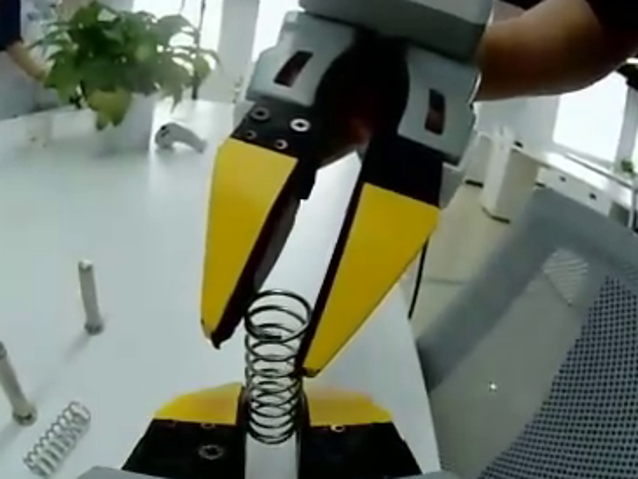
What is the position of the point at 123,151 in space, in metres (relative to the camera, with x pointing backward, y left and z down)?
(-0.673, 0.404, -0.180)

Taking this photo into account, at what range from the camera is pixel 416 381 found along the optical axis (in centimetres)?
25.1

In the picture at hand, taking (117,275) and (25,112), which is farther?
(25,112)

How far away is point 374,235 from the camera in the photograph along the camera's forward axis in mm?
83

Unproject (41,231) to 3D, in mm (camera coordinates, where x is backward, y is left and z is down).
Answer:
(-333, 313, -4)

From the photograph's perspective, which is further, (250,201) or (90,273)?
(90,273)

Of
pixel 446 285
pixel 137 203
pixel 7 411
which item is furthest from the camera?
pixel 446 285

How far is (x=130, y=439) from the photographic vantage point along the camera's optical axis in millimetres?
163

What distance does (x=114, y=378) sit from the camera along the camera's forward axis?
19.9 centimetres

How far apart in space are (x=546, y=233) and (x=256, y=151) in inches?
9.48

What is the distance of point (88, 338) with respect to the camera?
223mm

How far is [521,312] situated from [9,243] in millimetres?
489

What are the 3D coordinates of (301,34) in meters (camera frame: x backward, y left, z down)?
(-0.125, 0.005, -0.078)

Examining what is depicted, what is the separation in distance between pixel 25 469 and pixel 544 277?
35.1cm

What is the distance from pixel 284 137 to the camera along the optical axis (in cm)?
9.5

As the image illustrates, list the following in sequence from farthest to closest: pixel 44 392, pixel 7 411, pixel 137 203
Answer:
pixel 137 203, pixel 44 392, pixel 7 411

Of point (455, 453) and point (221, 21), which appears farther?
point (221, 21)

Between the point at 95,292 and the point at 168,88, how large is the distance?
0.60m

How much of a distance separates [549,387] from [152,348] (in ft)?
0.90

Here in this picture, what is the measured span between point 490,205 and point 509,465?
3.75 metres

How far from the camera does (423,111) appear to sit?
0.11m

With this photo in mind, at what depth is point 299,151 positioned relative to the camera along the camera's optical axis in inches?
3.67

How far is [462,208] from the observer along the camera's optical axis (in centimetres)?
363.9
